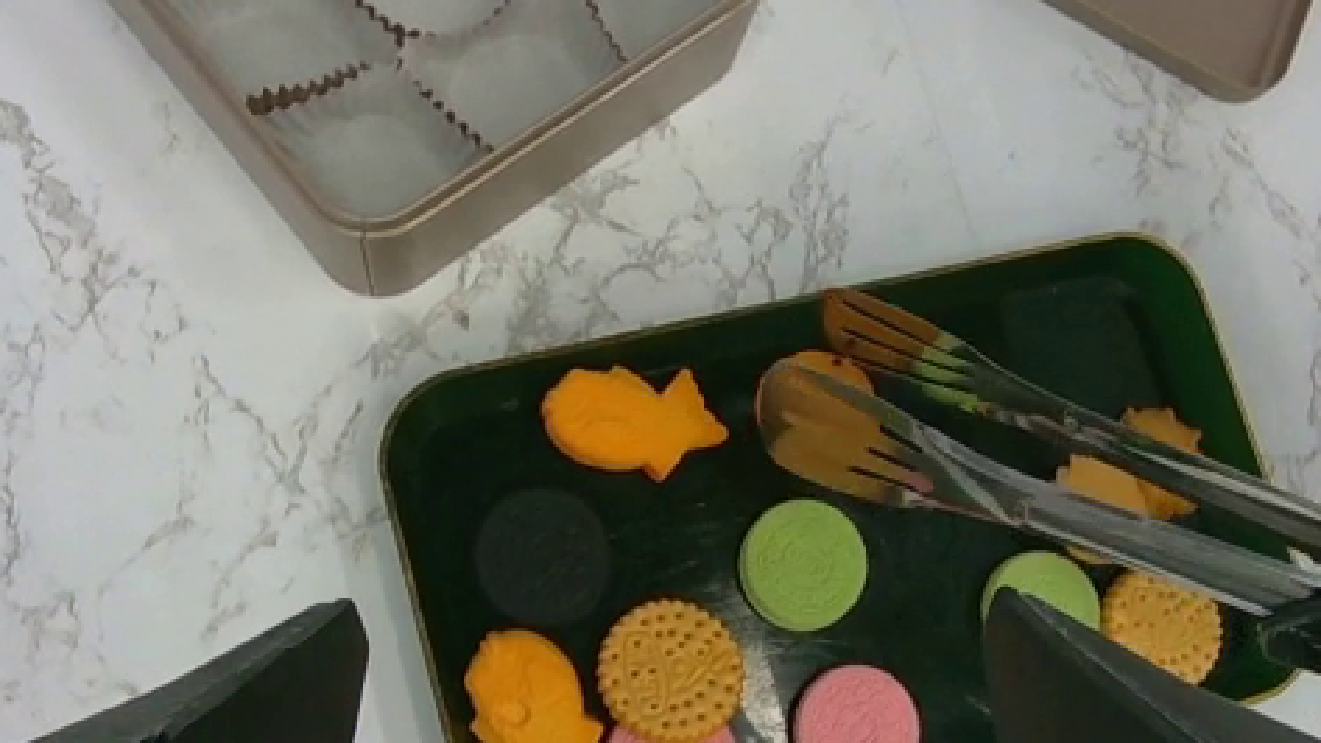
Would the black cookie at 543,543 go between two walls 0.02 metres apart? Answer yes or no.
no

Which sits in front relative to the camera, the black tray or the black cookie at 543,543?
the black cookie

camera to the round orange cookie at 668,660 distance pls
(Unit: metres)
approximately 0.356 metres

